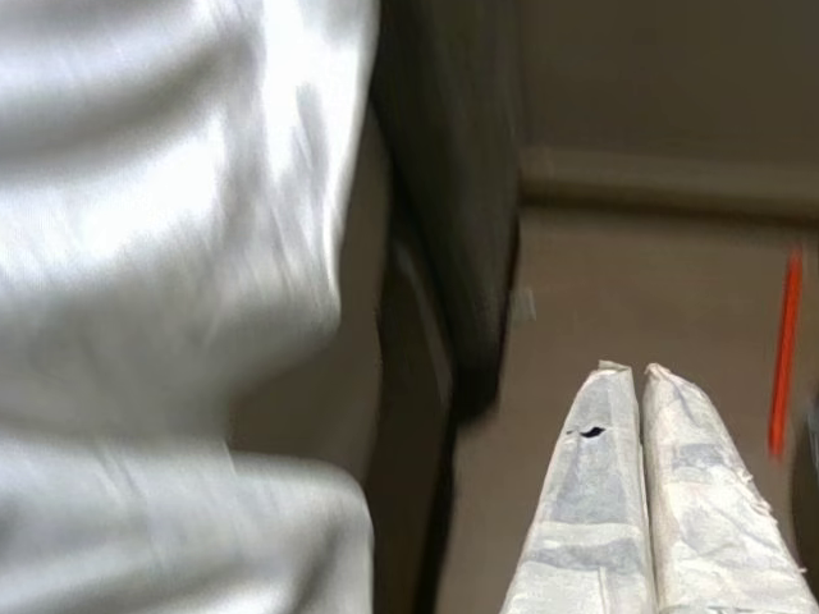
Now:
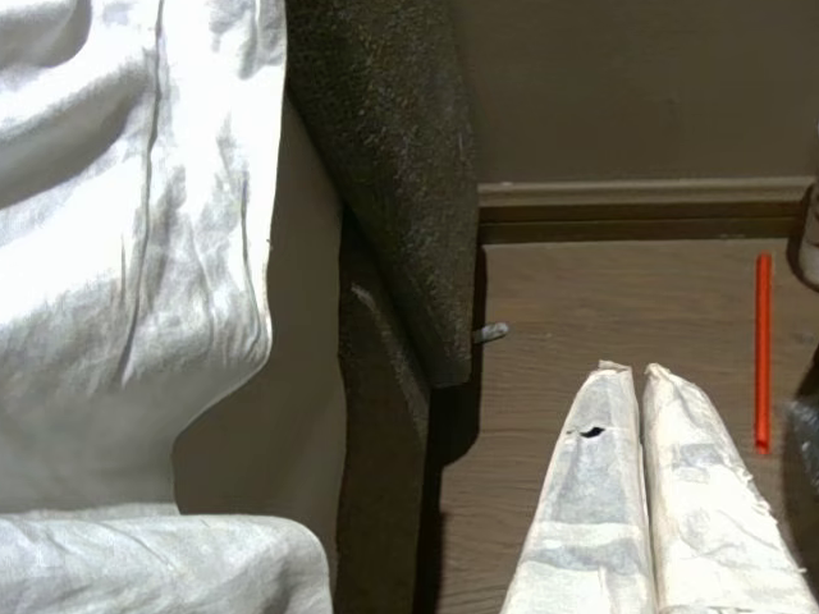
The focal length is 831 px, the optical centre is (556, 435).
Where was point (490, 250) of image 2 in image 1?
[525, 221]
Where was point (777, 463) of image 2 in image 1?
[788, 465]
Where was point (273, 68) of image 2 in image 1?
[358, 42]
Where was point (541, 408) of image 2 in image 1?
[561, 385]
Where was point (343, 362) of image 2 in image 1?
[382, 328]
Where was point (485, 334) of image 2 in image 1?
[512, 308]
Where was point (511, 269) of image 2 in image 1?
[543, 241]
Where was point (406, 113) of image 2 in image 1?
[466, 88]
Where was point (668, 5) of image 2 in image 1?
[731, 3]
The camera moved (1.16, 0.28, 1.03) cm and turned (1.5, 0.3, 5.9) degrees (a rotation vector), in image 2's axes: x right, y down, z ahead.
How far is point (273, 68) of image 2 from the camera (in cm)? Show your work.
In image 1: (358, 42)
Lens distortion: small
Without the rotation = (358, 42) rotated by (-1.5, -0.3, -5.9) degrees = (318, 90)
Parallax in x = 318 - 273 = 45 px
Pixels from centre = 318 - 556 = -238 px
Depth = (focal length * move right - pixels from centre * move ahead) / parallax = (831 * 1.16 - (-238) * 1.03) / 45 = (963.96 - (-245.14)) / 45 = 1209.1 / 45 = 26.9 cm
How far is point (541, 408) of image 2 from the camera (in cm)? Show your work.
In image 1: (561, 385)
Lens distortion: small
Without the rotation = (561, 385) rotated by (-1.5, -0.3, -5.9) degrees = (553, 407)
Parallax in x = 553 - 541 = 12 px
Pixels from centre = 553 - 556 = -3 px
Depth = (focal length * move right - pixels from centre * move ahead) / parallax = (831 * 1.16 - (-3) * 1.03) / 12 = (963.96 - (-3.09)) / 12 = 967.05 / 12 = 80.6 cm
